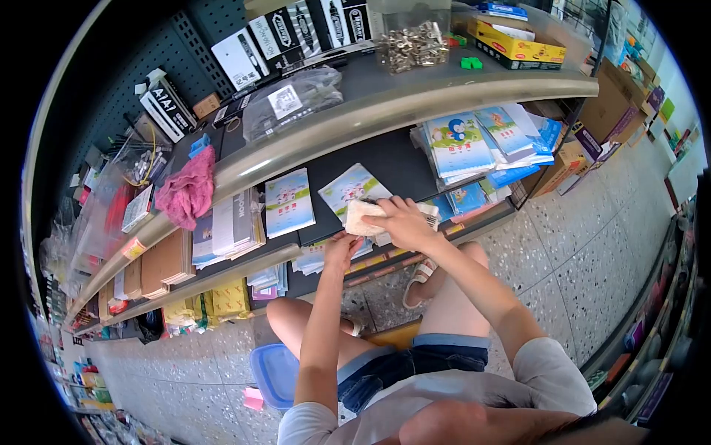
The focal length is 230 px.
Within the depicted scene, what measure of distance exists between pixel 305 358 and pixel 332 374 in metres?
0.057

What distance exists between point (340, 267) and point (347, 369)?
0.263 meters

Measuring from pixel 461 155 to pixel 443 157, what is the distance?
50 mm

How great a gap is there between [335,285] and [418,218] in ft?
0.709

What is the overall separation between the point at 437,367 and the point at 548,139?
77.3 cm

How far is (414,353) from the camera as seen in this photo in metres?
0.500

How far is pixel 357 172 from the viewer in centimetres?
61.5

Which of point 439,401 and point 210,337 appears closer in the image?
point 439,401

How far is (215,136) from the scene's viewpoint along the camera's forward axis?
0.325 meters

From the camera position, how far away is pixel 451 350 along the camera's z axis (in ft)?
1.570

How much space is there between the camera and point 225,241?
0.526 metres

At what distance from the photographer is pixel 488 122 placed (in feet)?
1.847

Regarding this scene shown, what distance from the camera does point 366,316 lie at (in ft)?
3.377

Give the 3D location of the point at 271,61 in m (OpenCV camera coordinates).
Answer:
(-0.186, -0.324, 0.334)

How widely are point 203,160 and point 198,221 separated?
1.665 ft

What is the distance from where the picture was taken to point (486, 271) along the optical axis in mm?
367

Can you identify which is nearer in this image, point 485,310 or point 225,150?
point 225,150

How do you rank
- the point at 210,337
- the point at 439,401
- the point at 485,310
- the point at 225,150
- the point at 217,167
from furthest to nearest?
the point at 210,337
the point at 485,310
the point at 225,150
the point at 217,167
the point at 439,401

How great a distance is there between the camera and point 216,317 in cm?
87.8

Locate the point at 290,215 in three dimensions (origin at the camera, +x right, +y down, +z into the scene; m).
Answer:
(-0.206, -0.029, 0.599)

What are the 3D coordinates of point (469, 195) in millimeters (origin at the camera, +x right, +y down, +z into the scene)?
(467, -138, 945)

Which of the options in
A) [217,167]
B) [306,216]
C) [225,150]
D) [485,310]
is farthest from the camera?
[306,216]

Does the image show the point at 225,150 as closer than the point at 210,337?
Yes
